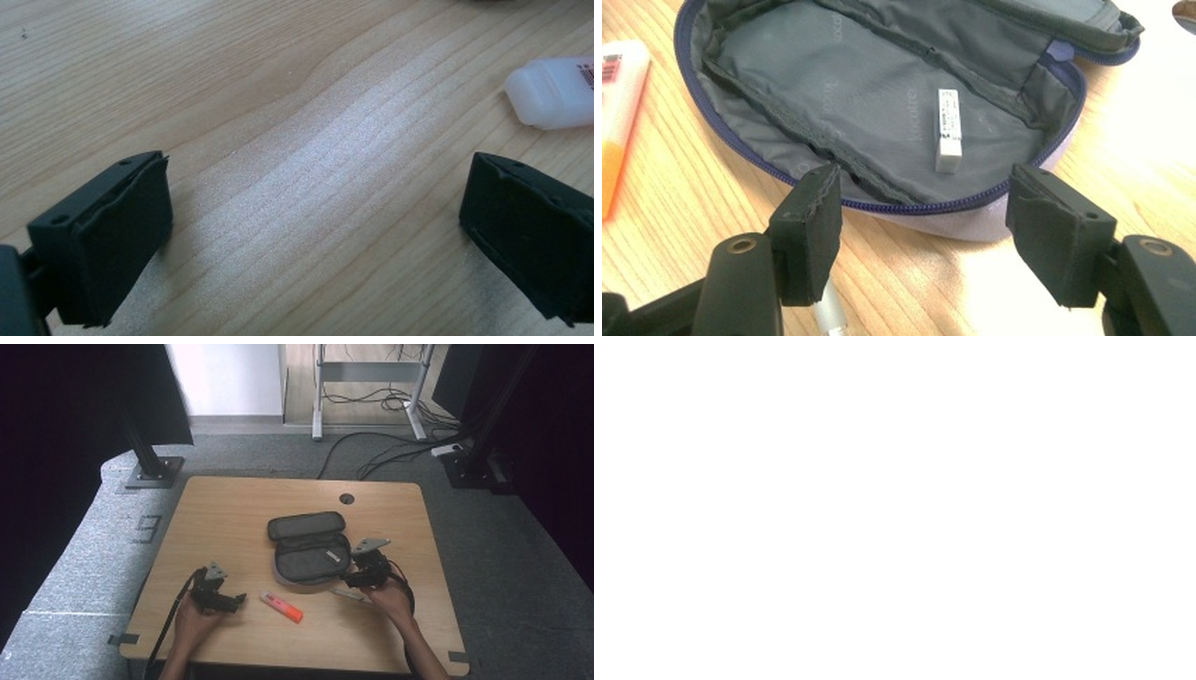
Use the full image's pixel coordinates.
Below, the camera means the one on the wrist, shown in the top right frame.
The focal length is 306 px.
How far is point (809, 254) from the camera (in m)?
0.069
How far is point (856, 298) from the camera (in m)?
0.140
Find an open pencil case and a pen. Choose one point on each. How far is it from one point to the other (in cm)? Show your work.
Open pencil case: at (833, 77), depth: about 18.7 cm
Pen: at (830, 316), depth: about 13.4 cm
Gap across the image: about 12.2 cm
Depth gap = 18.7 - 13.4 = 5.3 cm
Distance = sqrt(gap across the image^2 + depth gap^2) = sqrt(12.2^2 + 5.3^2) = 13.3 cm
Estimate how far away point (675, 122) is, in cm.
18.1
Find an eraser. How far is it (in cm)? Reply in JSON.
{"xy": [948, 130], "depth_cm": 15.0}
